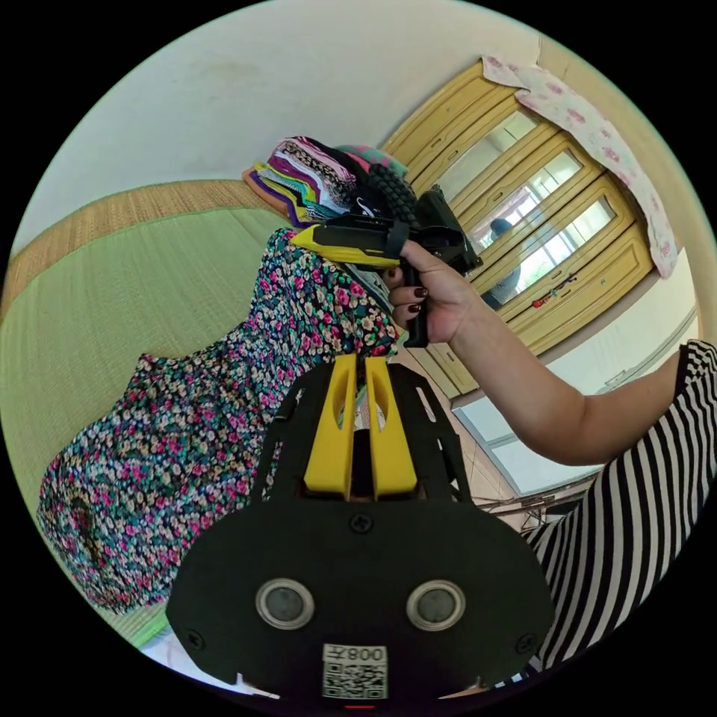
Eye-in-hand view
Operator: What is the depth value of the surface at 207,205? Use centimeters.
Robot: The camera is 39.6cm from the surface at 207,205.
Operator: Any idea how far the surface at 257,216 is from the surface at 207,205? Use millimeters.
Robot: The distance is about 162mm.
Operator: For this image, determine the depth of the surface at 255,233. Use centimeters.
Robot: Roughly 46.6cm from the viewpoint.
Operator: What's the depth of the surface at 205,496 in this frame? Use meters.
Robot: Maybe 0.193m.
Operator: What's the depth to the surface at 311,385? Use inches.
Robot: 3.9in from the camera.
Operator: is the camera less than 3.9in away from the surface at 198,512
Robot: no
